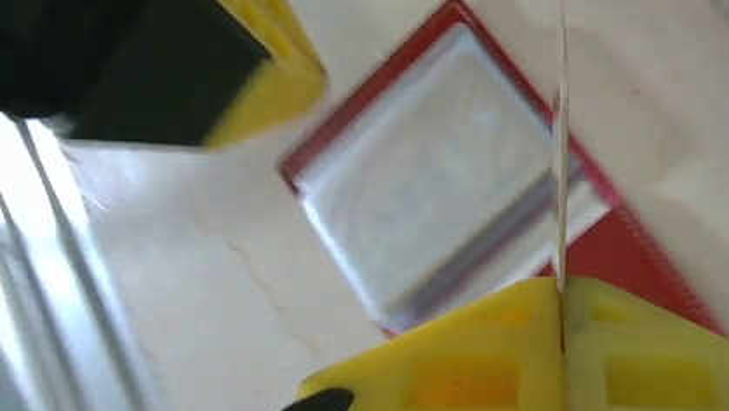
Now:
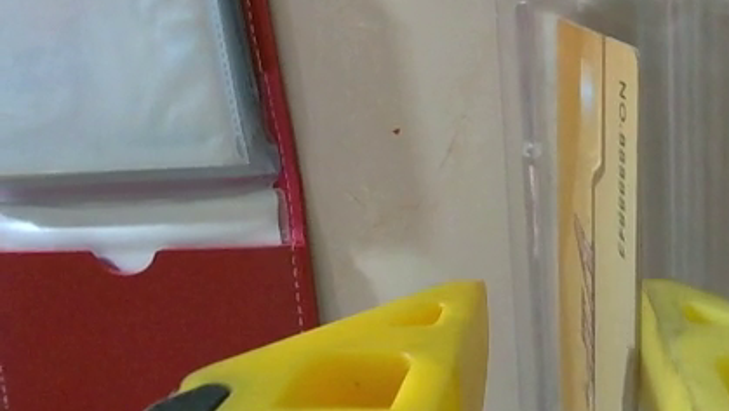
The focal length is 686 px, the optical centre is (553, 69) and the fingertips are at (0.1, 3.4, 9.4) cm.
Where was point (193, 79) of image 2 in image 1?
[506, 129]
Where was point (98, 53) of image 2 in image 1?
[444, 156]
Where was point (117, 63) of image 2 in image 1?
[458, 153]
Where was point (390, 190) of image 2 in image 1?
[652, 132]
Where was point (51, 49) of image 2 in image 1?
[415, 177]
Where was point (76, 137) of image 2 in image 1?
[455, 220]
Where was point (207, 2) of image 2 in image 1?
[495, 79]
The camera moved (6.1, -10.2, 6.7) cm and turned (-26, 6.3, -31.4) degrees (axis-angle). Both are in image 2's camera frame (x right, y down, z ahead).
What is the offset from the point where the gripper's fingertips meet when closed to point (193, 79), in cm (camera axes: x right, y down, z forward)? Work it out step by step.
In image 1: (506, 129)
Lens distortion: small
Corrected for the turn = (506, 129) rotated by (26, -6.3, 31.4) degrees = (489, -239)
Disparity in y = -239 - 79 = -318 px
Pixels from centre = -239 - 69 = -308 px
Depth = (focal length · move down - pixels from centre · move ahead) / disparity = (686 · (-10.2) - (-308) · 6.7) / (-318) = (-6997.2 - (-2063.6)) / (-318) = -4933.6 / (-318) = 15.5 cm
Right of the camera = (x - centre x) · depth / focal length = (193 - 553) · 15.5 / 686 = -8.1 cm
Down from the camera = (y - centre y) · depth / focal length = (79 - 69) · 15.5 / 686 = 0.2 cm
From the fingertips = (right, down, depth) - fingertips = (-8.1, 0.2, 15.5) - (0.1, 3.4, 9.4) = (-8.2, -3.2, 6.1) cm
Between the fingers? no
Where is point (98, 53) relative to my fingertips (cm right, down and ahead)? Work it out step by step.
In image 1: (444, 156)
Lens distortion: small
Corrected for the turn = (444, 156) rotated by (26, -6.3, 31.4) degrees = (415, -251)
Disparity in x = 415 - 98 = 317 px
Pixels from centre = 415 - 553 = -138 px
Depth = (focal length · move right - pixels from centre · move ahead) / disparity = (686 · 6.1 - (-138) · 6.7) / 317 = (4184.6 - (-924.6)) / 317 = 5109.2 / 317 = 16.1 cm
Right of the camera = (x - centre x) · depth / focal length = (98 - 553) · 16.1 / 686 = -10.7 cm
Down from the camera = (y - centre y) · depth / focal length = (53 - 69) · 16.1 / 686 = -0.4 cm
From the fingertips = (right, down, depth) - fingertips = (-10.7, -0.4, 16.1) - (0.1, 3.4, 9.4) = (-10.8, -3.8, 6.7) cm
Between the fingers? no
